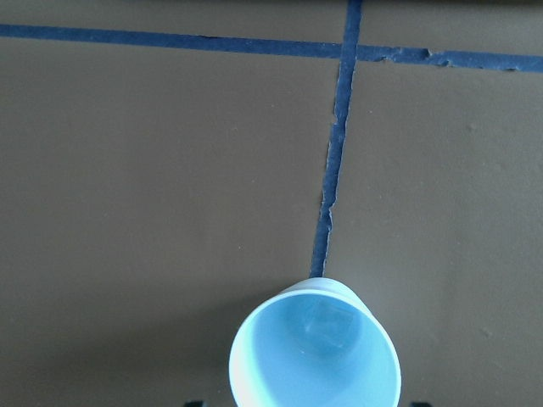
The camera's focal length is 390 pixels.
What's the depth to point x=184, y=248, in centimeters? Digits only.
27.6
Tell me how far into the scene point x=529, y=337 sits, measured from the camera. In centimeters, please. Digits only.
23.4
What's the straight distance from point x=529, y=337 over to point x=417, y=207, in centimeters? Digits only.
10.1
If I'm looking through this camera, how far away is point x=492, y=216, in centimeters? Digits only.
23.7
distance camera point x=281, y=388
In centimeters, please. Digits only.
21.5
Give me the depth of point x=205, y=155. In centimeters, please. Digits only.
27.2
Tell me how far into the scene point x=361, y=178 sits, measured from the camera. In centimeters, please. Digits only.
25.2
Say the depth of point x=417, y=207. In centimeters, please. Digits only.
24.6
